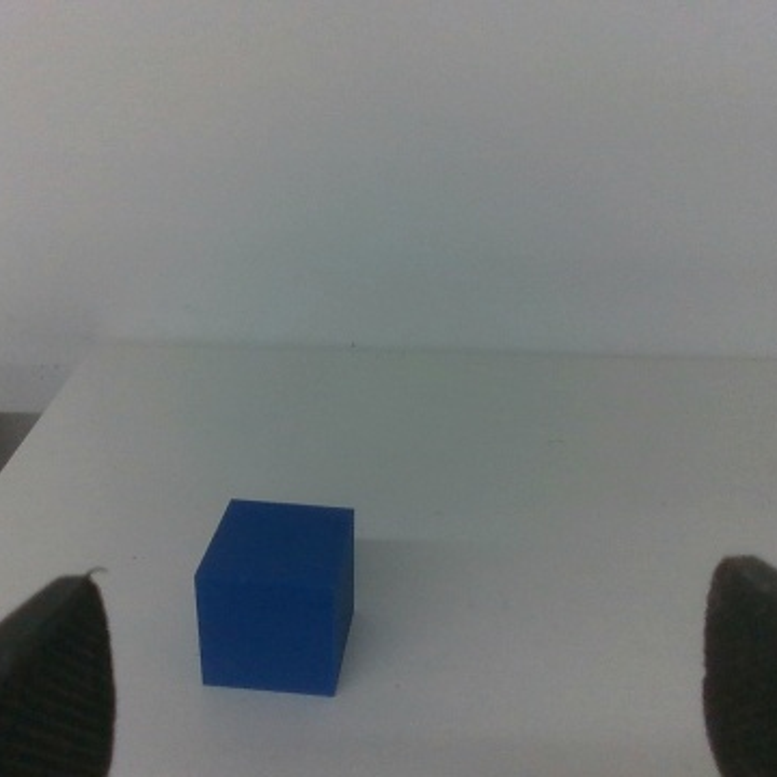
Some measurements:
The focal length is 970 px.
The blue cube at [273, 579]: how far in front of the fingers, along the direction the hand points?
Approximately 7.6 inches.

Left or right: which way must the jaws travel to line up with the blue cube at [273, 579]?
Left.

